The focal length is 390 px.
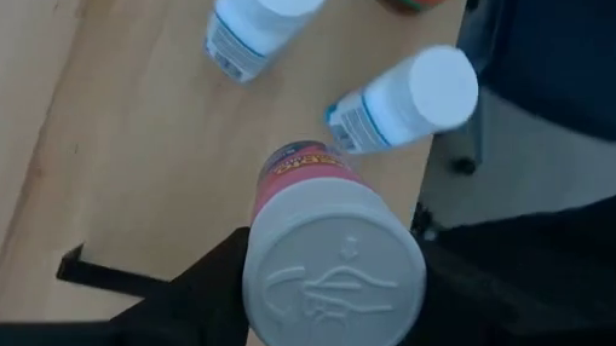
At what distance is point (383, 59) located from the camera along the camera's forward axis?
27.7 cm

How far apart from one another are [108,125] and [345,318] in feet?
1.092

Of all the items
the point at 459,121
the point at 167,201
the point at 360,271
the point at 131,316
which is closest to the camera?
the point at 131,316

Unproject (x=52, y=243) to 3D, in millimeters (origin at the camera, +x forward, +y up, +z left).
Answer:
(327, -62, 223)

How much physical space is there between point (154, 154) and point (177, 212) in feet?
0.118

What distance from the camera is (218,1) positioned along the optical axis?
18.4cm

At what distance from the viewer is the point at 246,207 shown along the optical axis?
0.238 metres

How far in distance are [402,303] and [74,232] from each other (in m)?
0.338

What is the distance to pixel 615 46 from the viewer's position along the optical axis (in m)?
0.935

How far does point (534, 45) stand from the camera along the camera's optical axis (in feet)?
2.850

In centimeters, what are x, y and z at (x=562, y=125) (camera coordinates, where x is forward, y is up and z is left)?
(96.9, 11.4, -60.8)

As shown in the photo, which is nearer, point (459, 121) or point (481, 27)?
point (459, 121)

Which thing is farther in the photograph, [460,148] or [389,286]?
[460,148]

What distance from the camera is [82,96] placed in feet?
1.116

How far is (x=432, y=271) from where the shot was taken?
0.081 meters

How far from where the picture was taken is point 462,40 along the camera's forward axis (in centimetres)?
108.7

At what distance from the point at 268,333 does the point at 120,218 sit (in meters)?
0.163

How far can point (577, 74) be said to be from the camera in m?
0.904

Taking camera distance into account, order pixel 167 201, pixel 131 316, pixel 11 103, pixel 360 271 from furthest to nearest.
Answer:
pixel 11 103 → pixel 167 201 → pixel 360 271 → pixel 131 316

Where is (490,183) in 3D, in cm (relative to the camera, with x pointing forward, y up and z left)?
(143.6, -3.8, -65.3)

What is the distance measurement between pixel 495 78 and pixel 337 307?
963 millimetres

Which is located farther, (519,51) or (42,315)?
(519,51)

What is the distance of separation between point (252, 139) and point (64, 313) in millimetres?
245
